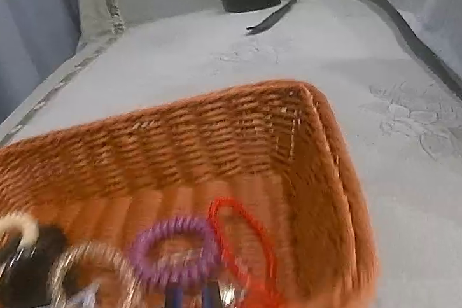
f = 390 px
The side of the image the purple coil located at <195, 272> must move toward to reach the wicker basket located at <269, 146> is the right.
The answer for where the wicker basket located at <269, 146> is vertically in the image relative to the purple coil located at <195, 272> is up.
